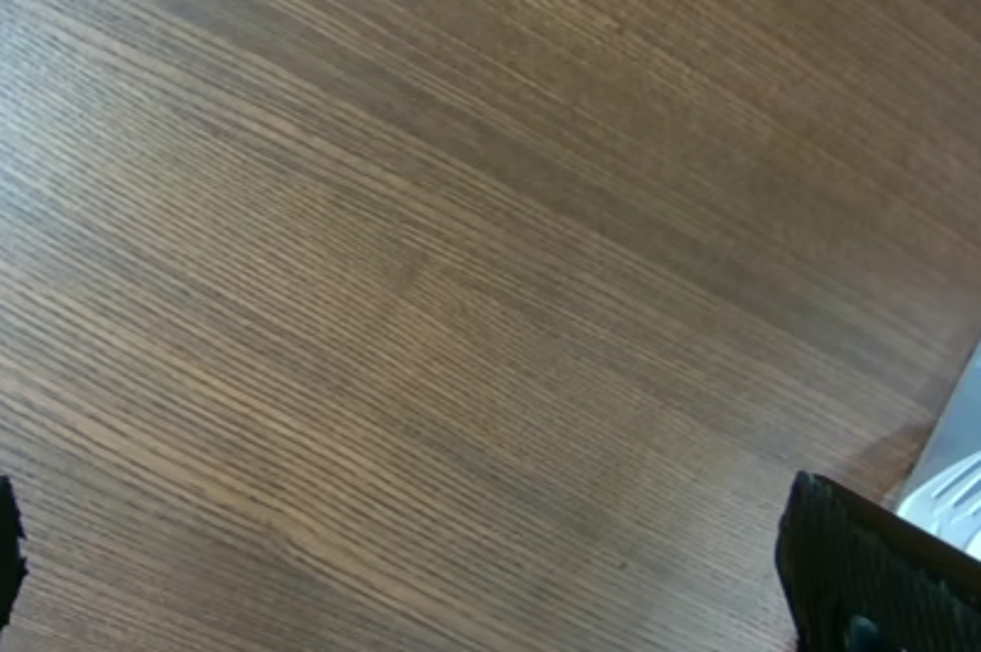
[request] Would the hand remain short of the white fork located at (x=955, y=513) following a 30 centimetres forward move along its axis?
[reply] No.
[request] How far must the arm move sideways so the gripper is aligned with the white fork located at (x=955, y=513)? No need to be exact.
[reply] I'd say 20 centimetres right.
